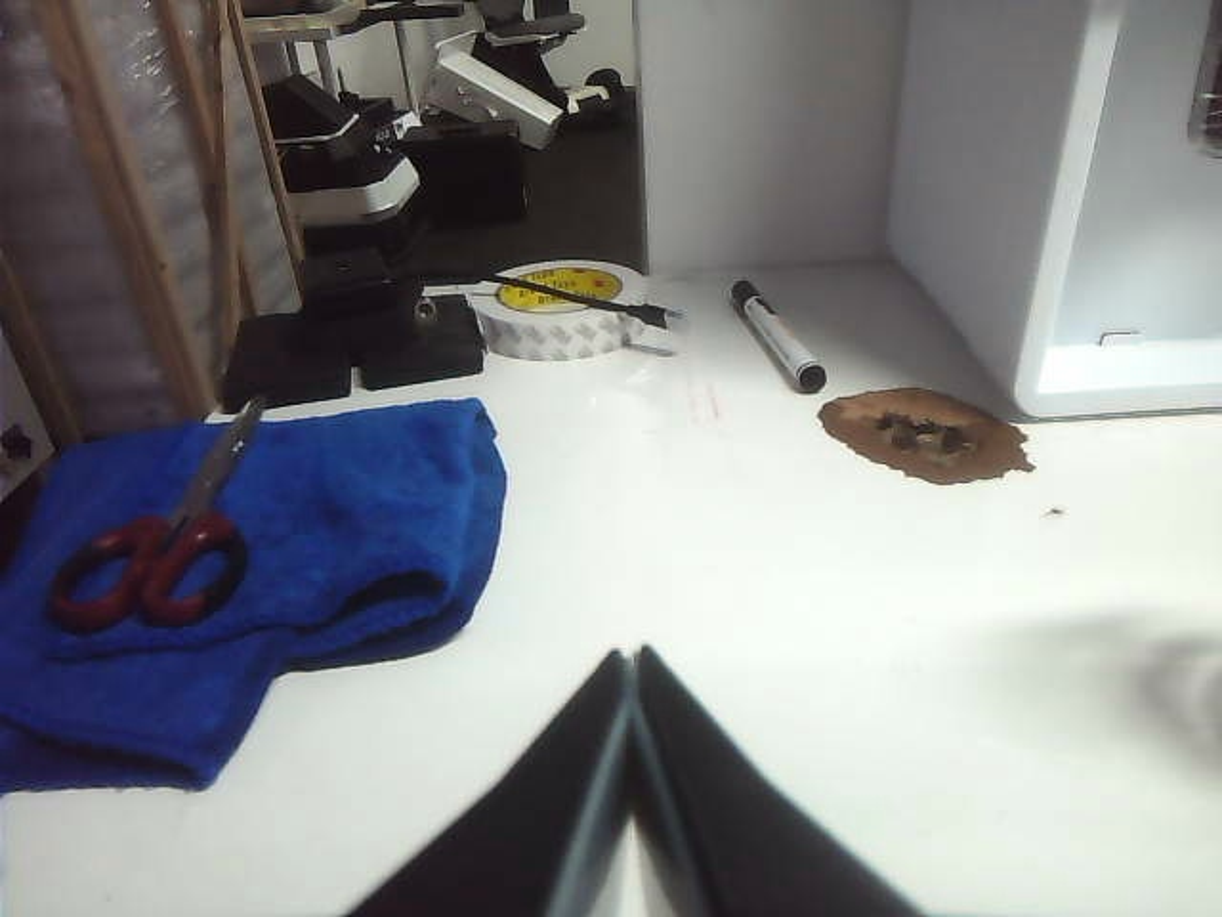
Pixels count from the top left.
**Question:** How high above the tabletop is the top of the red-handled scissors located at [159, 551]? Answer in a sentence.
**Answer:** Its top is 3.3 centimeters up.

